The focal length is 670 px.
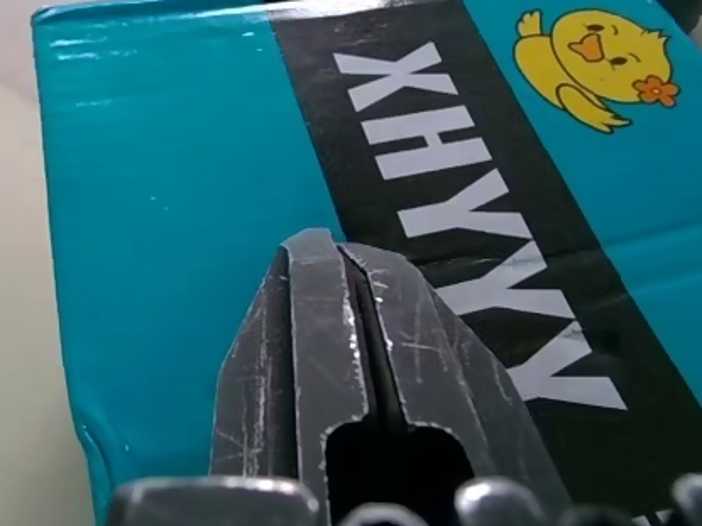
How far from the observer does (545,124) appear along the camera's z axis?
0.151 m

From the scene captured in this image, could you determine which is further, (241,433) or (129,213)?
(129,213)

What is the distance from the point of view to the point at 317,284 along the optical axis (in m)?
0.079

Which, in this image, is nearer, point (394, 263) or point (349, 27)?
point (394, 263)

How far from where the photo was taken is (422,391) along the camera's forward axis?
2.63 inches

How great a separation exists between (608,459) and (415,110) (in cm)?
7.8

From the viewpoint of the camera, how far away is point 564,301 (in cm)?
12.9

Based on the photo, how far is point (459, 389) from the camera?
0.068m

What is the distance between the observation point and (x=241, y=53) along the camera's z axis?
0.481ft

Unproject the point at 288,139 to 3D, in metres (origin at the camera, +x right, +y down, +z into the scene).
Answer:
(-0.013, -0.026, 0.138)

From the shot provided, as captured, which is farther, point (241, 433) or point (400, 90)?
point (400, 90)

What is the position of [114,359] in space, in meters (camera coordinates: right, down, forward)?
(-0.040, 0.016, 0.112)

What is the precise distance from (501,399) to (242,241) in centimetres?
6.9

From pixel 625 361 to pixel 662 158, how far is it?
51 mm

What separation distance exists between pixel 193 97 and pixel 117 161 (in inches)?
0.86

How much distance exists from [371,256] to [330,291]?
18 millimetres

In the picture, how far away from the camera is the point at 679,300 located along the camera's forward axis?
0.133m

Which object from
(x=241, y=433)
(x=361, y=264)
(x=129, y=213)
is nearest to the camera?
(x=241, y=433)

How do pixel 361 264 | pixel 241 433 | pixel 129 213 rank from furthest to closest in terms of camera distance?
pixel 129 213 → pixel 361 264 → pixel 241 433

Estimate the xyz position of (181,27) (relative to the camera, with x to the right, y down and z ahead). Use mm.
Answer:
(-38, -53, 147)

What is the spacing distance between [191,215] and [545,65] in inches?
3.62

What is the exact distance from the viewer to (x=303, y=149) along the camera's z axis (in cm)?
13.7

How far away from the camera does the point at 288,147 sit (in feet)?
0.449
